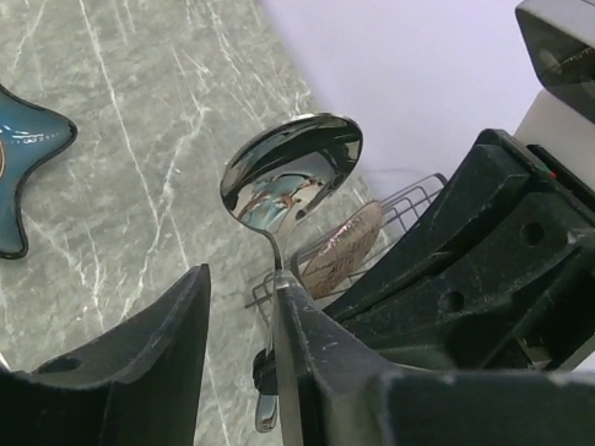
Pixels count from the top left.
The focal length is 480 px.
Question: Quick one: depth of the point at x=445, y=11 in cm? Format: JSON
Answer: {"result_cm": 69.2}

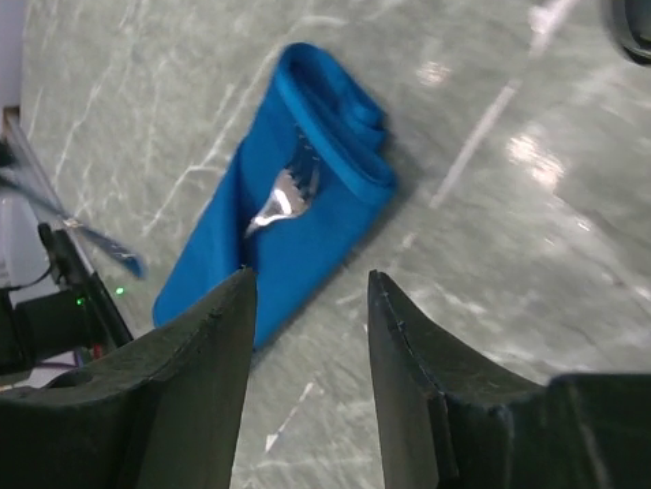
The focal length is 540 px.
Question: Quick one: depth of the point at x=135, y=332 in cm? Format: JSON
Answer: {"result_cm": 50.1}

